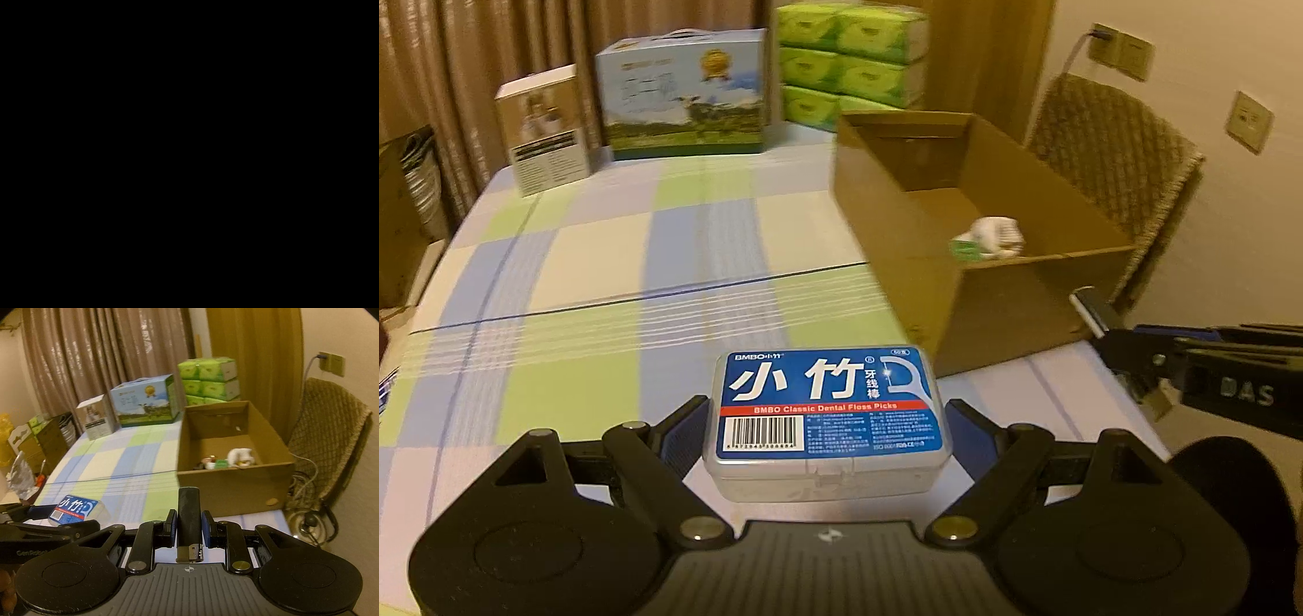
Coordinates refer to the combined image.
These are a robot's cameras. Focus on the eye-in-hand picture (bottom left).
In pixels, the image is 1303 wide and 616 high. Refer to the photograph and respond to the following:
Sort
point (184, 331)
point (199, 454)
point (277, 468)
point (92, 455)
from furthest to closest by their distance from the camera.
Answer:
point (184, 331) > point (92, 455) > point (199, 454) > point (277, 468)

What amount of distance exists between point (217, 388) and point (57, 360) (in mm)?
1678

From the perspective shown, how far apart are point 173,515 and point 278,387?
0.93m

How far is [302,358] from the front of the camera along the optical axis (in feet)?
2.12

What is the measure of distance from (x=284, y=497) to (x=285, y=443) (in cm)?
81.7

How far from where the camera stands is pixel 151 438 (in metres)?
0.68

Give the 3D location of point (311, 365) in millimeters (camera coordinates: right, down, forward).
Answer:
(610, -529, 602)

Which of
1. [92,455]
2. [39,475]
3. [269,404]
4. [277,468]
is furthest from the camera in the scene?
[39,475]

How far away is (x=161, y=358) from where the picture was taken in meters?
1.32

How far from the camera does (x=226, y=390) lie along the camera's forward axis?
0.62 meters

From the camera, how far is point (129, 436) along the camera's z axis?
2.383 ft

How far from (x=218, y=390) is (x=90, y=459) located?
58.2cm

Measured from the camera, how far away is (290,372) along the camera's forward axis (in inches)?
27.84

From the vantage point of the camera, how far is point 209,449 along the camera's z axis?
1.833ft

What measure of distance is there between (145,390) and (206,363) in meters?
0.27

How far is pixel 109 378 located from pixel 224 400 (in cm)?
125.1

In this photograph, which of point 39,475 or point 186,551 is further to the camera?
point 39,475

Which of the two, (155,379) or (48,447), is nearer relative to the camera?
(155,379)

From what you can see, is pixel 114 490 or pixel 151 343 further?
pixel 151 343

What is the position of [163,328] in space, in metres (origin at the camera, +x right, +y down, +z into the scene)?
(-0.223, -1.250, 1.162)

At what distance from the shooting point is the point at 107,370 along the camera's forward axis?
1301mm

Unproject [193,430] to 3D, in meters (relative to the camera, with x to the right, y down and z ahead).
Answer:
(0.016, -0.138, 0.592)

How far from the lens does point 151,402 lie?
699 mm
